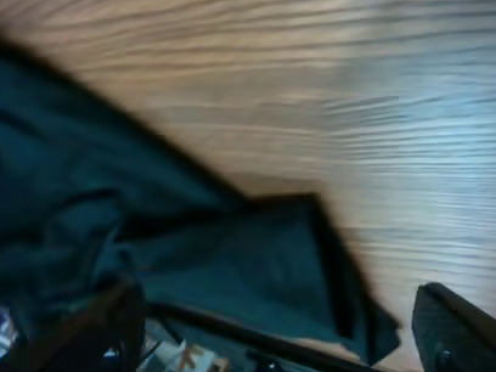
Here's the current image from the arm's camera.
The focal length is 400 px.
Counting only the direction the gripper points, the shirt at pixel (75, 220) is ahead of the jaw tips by 23.6 centimetres.
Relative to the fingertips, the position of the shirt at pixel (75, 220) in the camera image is higher.
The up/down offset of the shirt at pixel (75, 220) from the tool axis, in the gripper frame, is 13.4 centimetres down.
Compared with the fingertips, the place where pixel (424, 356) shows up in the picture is lower.
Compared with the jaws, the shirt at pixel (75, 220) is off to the left.
